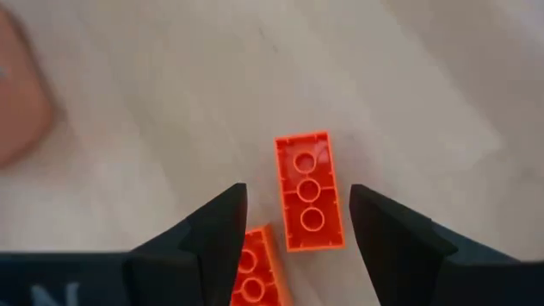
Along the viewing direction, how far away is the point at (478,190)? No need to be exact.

16 centimeters

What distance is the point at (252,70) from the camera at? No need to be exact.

20 centimeters

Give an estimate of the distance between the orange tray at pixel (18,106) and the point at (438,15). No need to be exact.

29 centimeters

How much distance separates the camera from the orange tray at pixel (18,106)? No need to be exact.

19 centimeters

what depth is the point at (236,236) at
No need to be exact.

9 centimeters

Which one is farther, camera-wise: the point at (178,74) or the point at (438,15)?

the point at (178,74)

